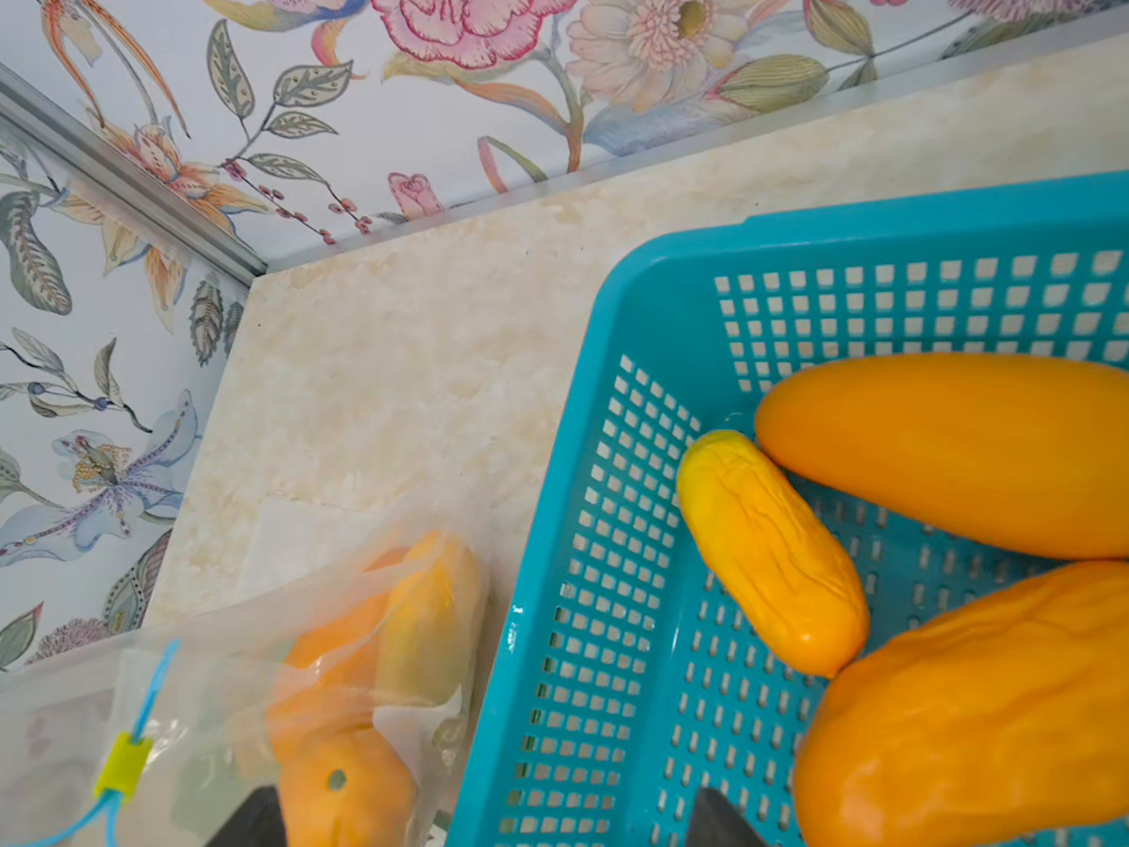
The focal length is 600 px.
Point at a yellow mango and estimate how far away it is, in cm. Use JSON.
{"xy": [776, 559], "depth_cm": 25.8}
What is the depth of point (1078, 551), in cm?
21.4
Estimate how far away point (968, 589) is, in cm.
26.0
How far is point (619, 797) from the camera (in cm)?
30.2
